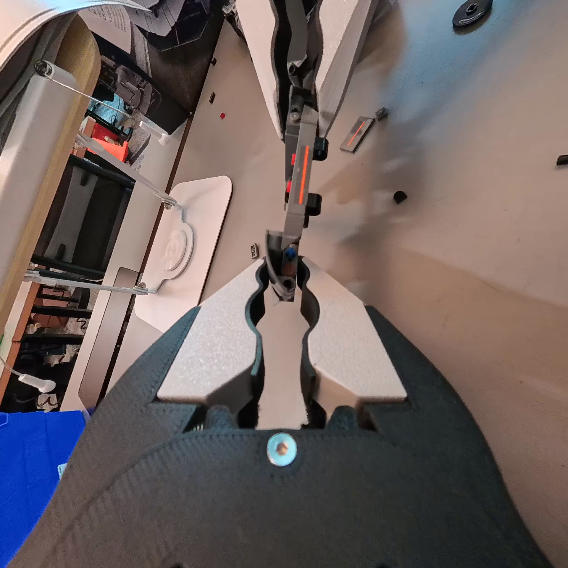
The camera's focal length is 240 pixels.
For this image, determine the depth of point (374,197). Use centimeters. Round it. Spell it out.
twenty centimetres

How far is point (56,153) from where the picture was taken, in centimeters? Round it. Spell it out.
twenty centimetres

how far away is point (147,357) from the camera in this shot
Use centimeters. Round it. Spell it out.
seven centimetres

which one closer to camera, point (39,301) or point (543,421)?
point (543,421)

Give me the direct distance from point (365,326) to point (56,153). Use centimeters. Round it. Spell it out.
twenty-eight centimetres

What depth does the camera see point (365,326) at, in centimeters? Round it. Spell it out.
eight centimetres

